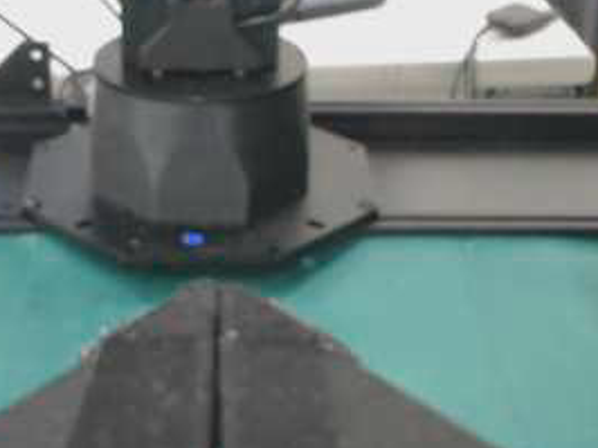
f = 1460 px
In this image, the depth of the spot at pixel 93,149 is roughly 80 cm.
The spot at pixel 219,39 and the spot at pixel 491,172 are 24 cm apart.
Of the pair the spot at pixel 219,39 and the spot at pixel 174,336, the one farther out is the spot at pixel 219,39.
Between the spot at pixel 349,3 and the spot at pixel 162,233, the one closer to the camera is the spot at pixel 162,233.
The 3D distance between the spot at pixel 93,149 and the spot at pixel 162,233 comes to 6 cm.
